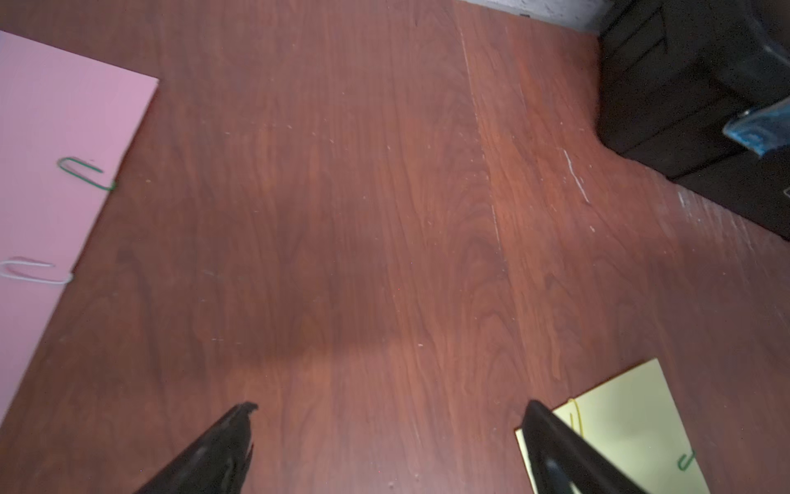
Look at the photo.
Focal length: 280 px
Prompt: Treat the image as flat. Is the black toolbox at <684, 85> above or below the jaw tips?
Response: above

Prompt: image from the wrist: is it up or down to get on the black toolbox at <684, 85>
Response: up

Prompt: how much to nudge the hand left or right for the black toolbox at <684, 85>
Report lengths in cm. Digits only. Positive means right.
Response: 23.0

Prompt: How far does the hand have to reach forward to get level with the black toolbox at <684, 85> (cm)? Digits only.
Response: 18.6

